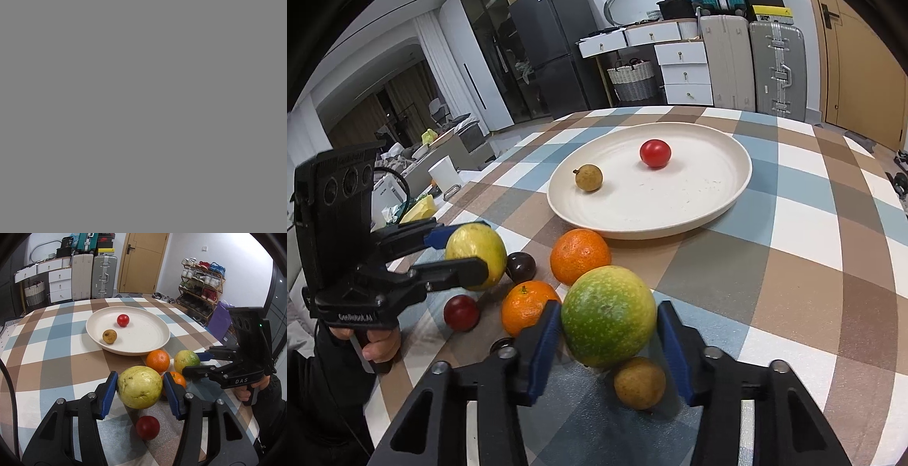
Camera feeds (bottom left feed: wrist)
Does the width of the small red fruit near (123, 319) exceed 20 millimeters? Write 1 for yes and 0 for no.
1
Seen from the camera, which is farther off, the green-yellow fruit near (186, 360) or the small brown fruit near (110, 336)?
small brown fruit
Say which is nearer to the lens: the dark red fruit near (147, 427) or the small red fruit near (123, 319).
dark red fruit
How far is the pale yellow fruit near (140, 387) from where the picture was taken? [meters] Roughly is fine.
0.10
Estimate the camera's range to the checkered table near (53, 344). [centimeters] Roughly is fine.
22
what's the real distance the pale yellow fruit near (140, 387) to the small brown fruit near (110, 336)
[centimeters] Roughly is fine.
18
